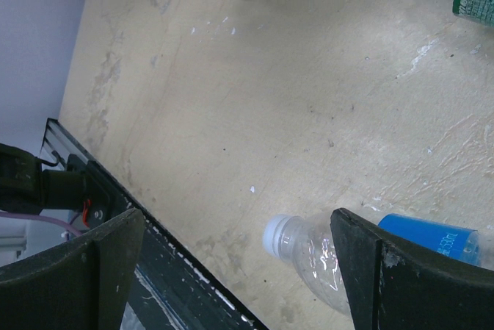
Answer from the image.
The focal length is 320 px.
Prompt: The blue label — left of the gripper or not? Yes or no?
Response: No

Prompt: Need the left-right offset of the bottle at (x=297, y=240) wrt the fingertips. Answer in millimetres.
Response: 38mm to the right

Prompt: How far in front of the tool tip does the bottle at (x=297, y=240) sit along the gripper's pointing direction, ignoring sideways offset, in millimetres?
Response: 15mm

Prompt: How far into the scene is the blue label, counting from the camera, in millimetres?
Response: 143mm

